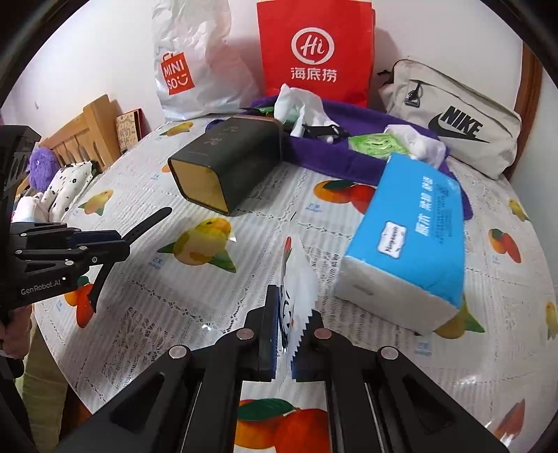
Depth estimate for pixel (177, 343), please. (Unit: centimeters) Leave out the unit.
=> 13.8
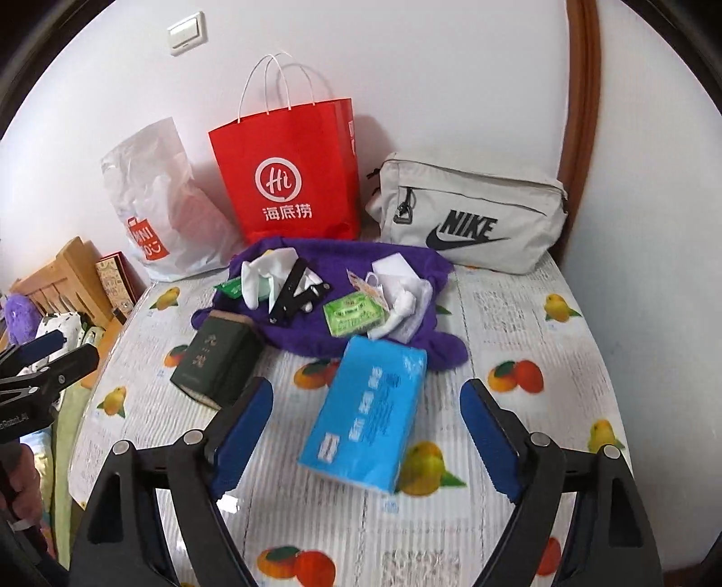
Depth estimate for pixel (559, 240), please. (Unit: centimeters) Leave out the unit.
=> 56.6
